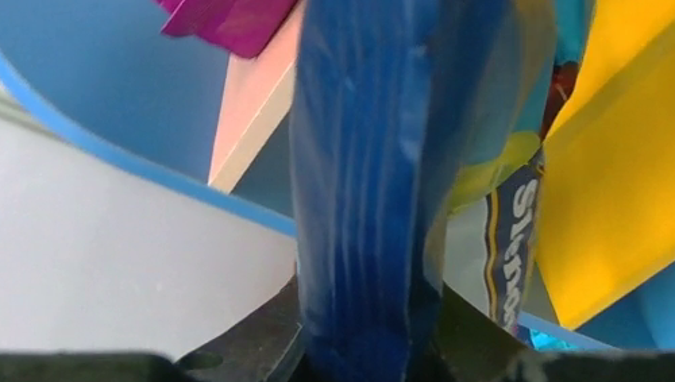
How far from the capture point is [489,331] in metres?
0.09

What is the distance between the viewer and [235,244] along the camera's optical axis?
3.349ft

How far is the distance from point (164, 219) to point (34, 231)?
0.19 metres

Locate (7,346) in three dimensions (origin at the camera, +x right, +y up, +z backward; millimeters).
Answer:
(-416, -196, -761)

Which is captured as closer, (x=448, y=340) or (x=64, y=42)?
(x=448, y=340)

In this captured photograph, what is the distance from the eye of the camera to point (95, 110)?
0.28m

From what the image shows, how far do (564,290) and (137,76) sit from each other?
1.026 feet

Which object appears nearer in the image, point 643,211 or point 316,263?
point 316,263

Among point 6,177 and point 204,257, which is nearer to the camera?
point 6,177

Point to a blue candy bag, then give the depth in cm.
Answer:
[361,122], 6.9 cm

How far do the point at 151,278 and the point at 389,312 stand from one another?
89.0cm

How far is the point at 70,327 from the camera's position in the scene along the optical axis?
2.667 feet

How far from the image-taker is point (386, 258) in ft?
0.24

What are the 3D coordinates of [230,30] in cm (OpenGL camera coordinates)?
(-5.2, 7.8, -28.5)

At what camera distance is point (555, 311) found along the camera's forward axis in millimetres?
407

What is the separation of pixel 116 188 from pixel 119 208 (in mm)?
36

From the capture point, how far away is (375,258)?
7.4 centimetres

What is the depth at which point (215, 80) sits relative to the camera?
354 millimetres
